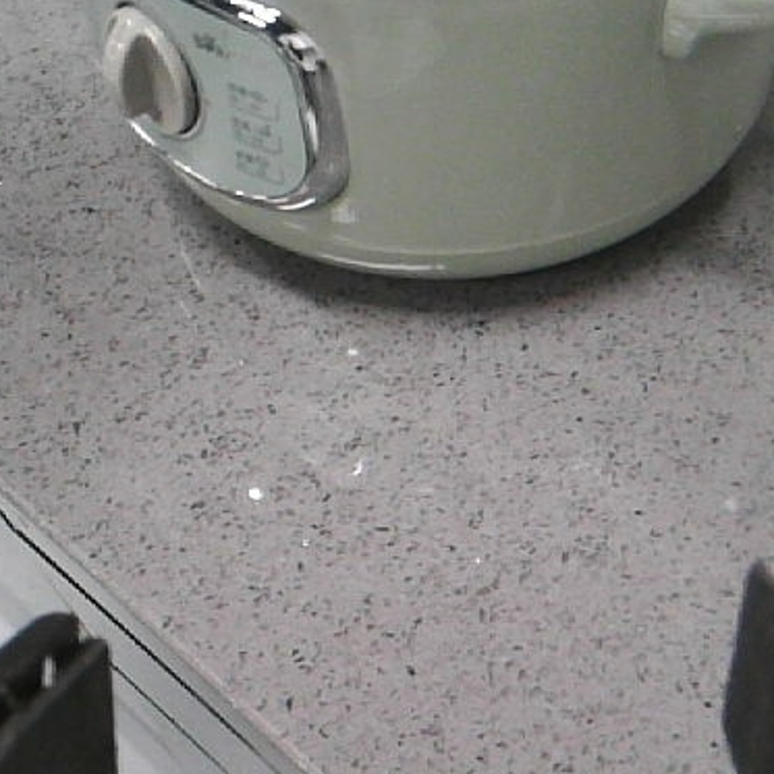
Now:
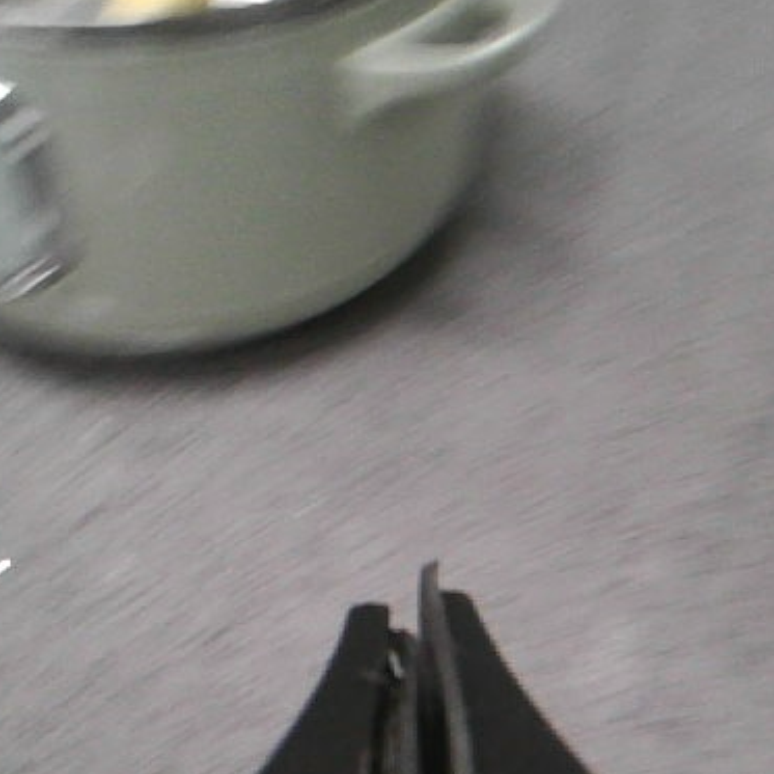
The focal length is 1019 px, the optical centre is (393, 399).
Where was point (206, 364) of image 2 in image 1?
[462, 298]
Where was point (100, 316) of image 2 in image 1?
[366, 245]
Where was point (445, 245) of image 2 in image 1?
[731, 179]
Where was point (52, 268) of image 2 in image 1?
[326, 194]
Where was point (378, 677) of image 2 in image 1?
on the gripper
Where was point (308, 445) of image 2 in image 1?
[569, 401]
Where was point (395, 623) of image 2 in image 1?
on the gripper
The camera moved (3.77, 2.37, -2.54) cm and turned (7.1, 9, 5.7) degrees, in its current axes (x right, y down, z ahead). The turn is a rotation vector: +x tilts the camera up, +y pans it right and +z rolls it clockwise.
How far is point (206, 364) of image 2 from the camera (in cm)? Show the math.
Same point in image 1: (462, 298)
Lens distortion: small
With the camera's turn undone = (462, 298) rotated by (-7.1, -9, -5.7) degrees = (298, 426)
Shift in x = 298 - 206 = 92 px
Pixels from centre = 298 - 393 = -95 px
Depth = (focal length * move right - pixels from centre * move ahead) / shift = (1019 * 3.77 - (-95) * (-2.54)) / 92 = (3841.63 - 241.3) / 92 = 3600.33 / 92 = 39.1 cm
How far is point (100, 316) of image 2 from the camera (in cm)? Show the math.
Same point in image 1: (366, 245)
Lens distortion: small
With the camera's turn undone = (366, 245) rotated by (-7.1, -9, -5.7) degrees = (196, 382)
Shift in x = 196 - 100 = 96 px
Pixels from centre = 196 - 393 = -197 px
Depth = (focal length * move right - pixels from centre * move ahead) / shift = (1019 * 3.77 - (-197) * (-2.54)) / 96 = (3841.63 - 500.38) / 96 = 3341.25 / 96 = 34.8 cm
